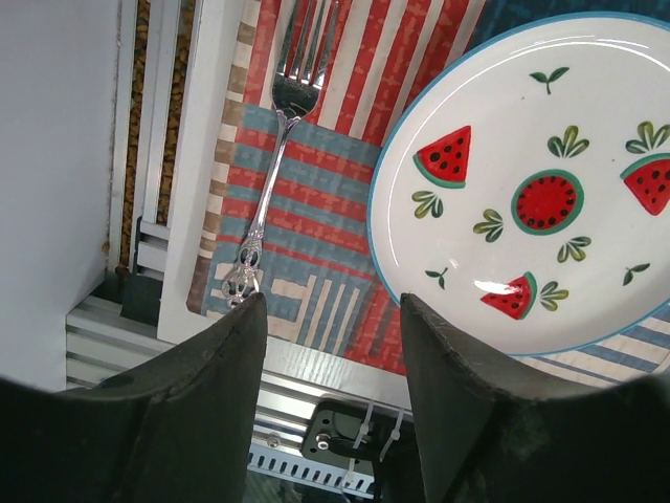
### delta depth the spot at pixel column 354, row 312 vs the spot at pixel column 36, row 58 in m? Just the number.
0.085

### Report the depth difference of the spot at pixel column 568, row 344 with respect to the spot at pixel column 235, row 330. (Unit: m) Just the number.
0.170

### At what distance from the camera does the spot at pixel column 612, row 223 appear in m? Just the number.
0.246

### i need the depth for the spot at pixel column 514, row 94
(Unit: m) Just the number.
0.215

